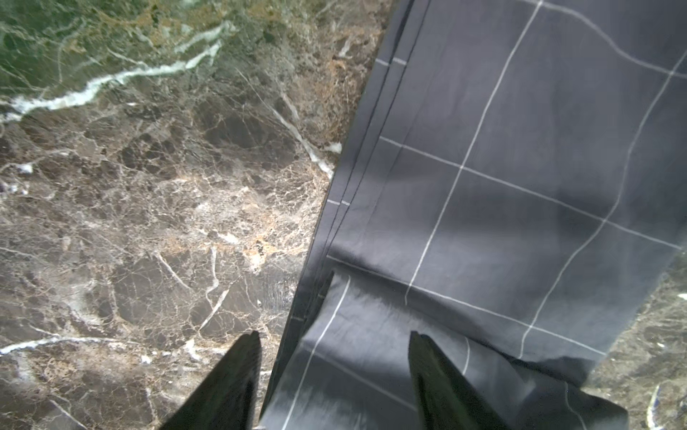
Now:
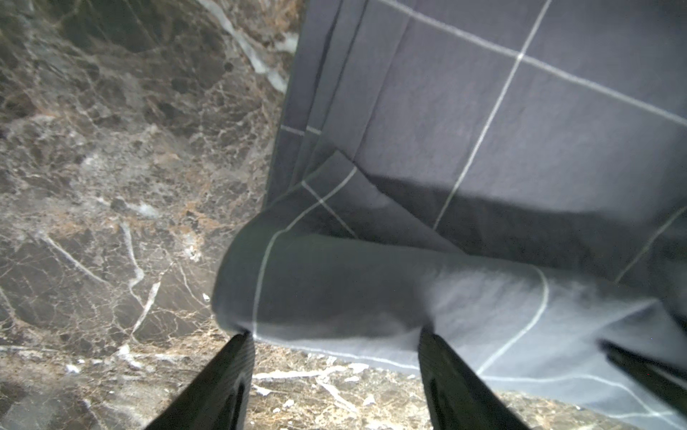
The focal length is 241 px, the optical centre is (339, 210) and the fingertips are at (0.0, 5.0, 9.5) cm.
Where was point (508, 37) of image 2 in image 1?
[455, 155]
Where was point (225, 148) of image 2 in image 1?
[287, 202]
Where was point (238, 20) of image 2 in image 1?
[305, 134]
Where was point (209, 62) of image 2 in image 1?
[285, 155]
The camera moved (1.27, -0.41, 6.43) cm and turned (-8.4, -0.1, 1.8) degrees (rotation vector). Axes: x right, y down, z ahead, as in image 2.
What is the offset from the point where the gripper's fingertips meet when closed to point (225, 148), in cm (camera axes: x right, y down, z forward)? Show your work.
Match in image 1: (287, 202)
Lens distortion: small
With the camera's turn undone = (287, 202) rotated by (8.4, 0.1, -1.8) degrees = (286, 168)
Parallax in x = 286 - 225 = 61 px
Pixels from centre = 286 - 339 = -53 px
Depth = (focal length * move right - pixels from centre * move ahead) / parallax = (241 * 1.27 - (-53) * 6.43) / 61 = (306.07 - (-340.79)) / 61 = 646.86 / 61 = 10.6 cm
Right of the camera: about -5.0 cm
Down from the camera: about -2.5 cm
Offset = (right, down, depth) - fingertips = (-5.0, -2.5, 10.6) - (0.0, 5.0, 9.5) = (-5.0, -7.5, 1.1) cm
If I closed now, would that point be between the fingertips? no
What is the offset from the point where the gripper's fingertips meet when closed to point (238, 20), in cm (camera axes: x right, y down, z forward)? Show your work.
Match in image 1: (305, 134)
Lens distortion: small
With the camera's turn undone = (305, 134) rotated by (8.4, 0.1, -1.8) degrees = (300, 94)
Parallax in y = 94 - 20 = 74 px
Pixels from centre = 94 - 210 = -116 px
Depth = (focal length * move down - pixels from centre * move ahead) / parallax = (241 * (-0.41) - (-116) * 6.43) / 74 = (-98.81 - (-745.88)) / 74 = 647.07 / 74 = 8.7 cm
Right of the camera: about -3.7 cm
Down from the camera: about -6.5 cm
Offset = (right, down, depth) - fingertips = (-3.7, -6.5, 8.7) - (0.0, 5.0, 9.5) = (-3.7, -11.5, -0.8) cm
If I closed now, would that point be between the fingertips? no
